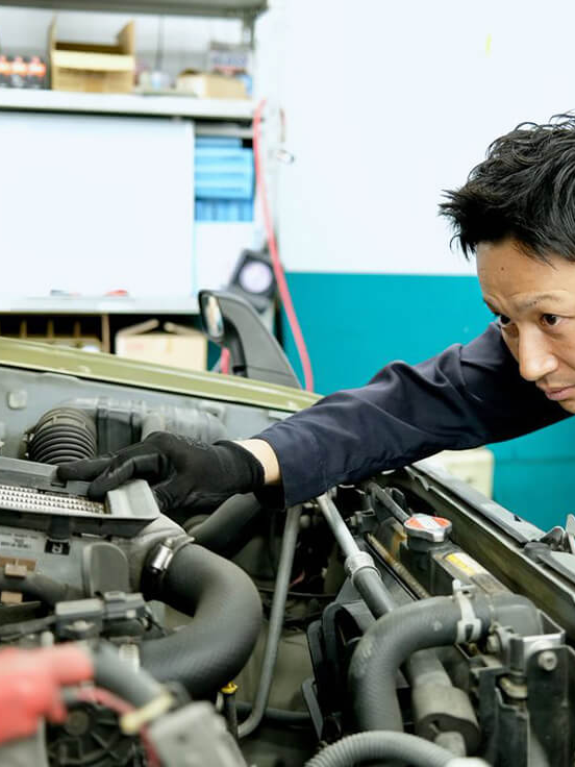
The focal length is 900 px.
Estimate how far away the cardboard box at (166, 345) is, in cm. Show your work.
Opposite edges: (116, 334), (207, 351)
Real size: about 35.9 cm
Apparent size = sqrt((207 - 116)^2 + (351 - 334)^2) = 93 px
Depth = focal length * real size / apparent size = 900 * 35.9 / 93 = 347.4 cm
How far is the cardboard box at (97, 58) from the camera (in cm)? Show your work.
Opposite edges: (49, 58), (136, 58)
Real size: about 32.2 cm
Apparent size = 136 - 49 = 87 px
Depth = focal length * real size / apparent size = 900 * 32.2 / 87 = 333.1 cm
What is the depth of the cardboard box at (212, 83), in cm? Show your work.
Opposite edges: (175, 83), (247, 87)
Real size: about 27.6 cm
Apparent size = sqrt((247 - 175)^2 + (87 - 83)^2) = 72 px
Depth = focal length * real size / apparent size = 900 * 27.6 / 72 = 345.0 cm
